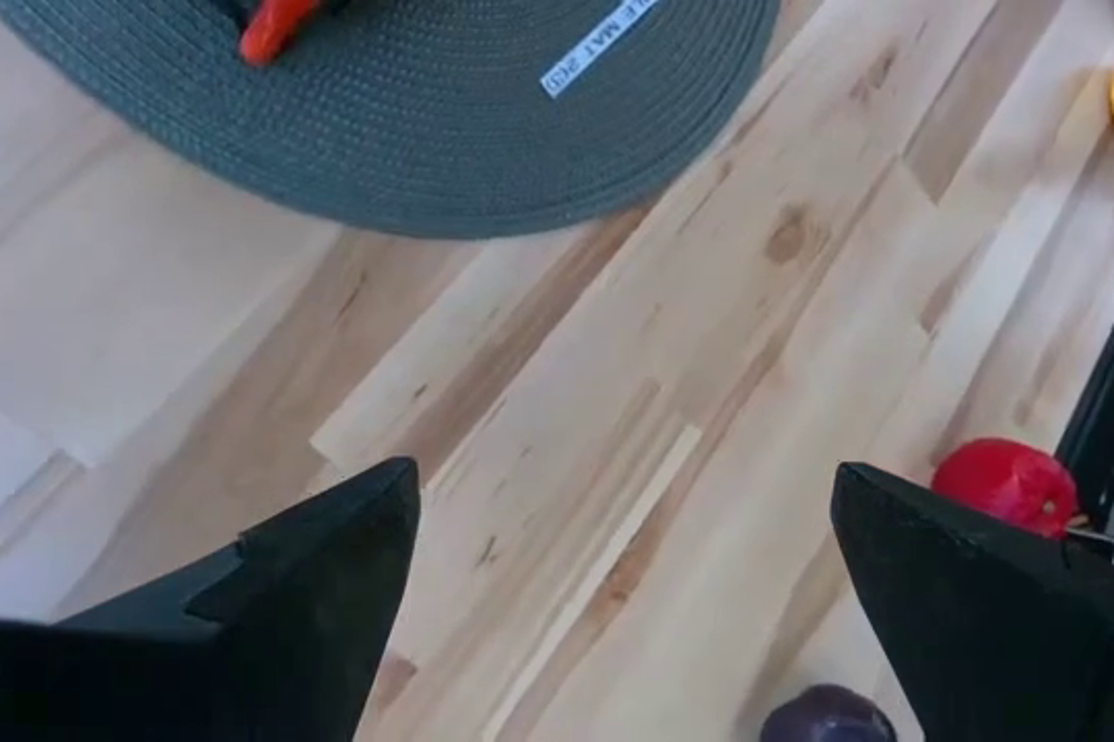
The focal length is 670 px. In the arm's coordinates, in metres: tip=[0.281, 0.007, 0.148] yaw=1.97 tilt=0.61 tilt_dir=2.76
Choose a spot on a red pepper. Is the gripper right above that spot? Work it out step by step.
Red pepper: pixel (260, 48)
Spot straight below the gripper: (422, 454)
Error right in the picture ~ -0.060 m
Error up in the picture ~ 0.131 m
Picture right, in the arm's axes = (cos(yaw), sin(yaw)) = (cos(1.97), sin(1.97)) = (-0.389, 0.921)
Picture up, in the arm's axes = (-sin(yaw), cos(yaw)) = (-0.921, -0.389)
Move = error right * picture right + error up * picture up = -0.060 * (-0.389, 0.921) + 0.131 * (-0.921, -0.389) = (-0.097, -0.106) m
Goal = tip + move = (0.281, 0.007) + (-0.097, -0.106) = (0.184, -0.099) m
Length of the move = sqrt((-0.097)**2 + (-0.106)**2) = 0.144 m
Lined up (within 0.02 m)? 0.144 >= 0.02, so no
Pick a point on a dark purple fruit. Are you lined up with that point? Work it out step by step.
Dark purple fruit: pixel (834, 703)
Spot straight below the gripper: (422, 454)
Error right in the picture ~ 0.177 m
Error up in the picture ~ -0.114 m
Picture right, in the arm's axes = (cos(yaw), sin(yaw)) = (cos(1.97), sin(1.97)) = (-0.389, 0.921)
Picture up, in the arm's axes = (-sin(yaw), cos(yaw)) = (-0.921, -0.389)
Move = error right * picture right + error up * picture up = 0.177 * (-0.389, 0.921) + (-0.114) * (-0.921, -0.389) = (0.036, 0.207) m
Goal = tip + move = (0.281, 0.007) + (0.036, 0.207) = (0.317, 0.214) m
Length of the move = sqrt(0.036**2 + 0.207**2) = 0.210 m
Lined up (within 0.02 m)? 0.210 >= 0.02, so no
